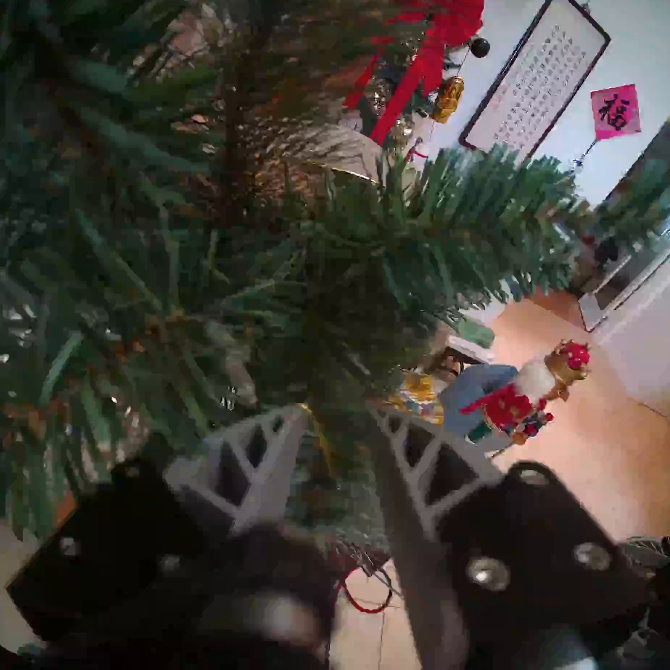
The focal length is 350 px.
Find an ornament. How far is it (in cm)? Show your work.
Position in the image: (447, 101)
Endpoints: (439, 122), (457, 76)
Span in the image = sqrt((457 - 439)^2 + (122 - 76)^2) = 49 px
Physical span ≈ 12.3 cm
Distance = focal length * physical span / span in the image = 350 * 12.3 / 49 = 87.9 cm
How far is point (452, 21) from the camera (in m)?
0.734
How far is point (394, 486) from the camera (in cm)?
8.4
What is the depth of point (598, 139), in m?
1.350
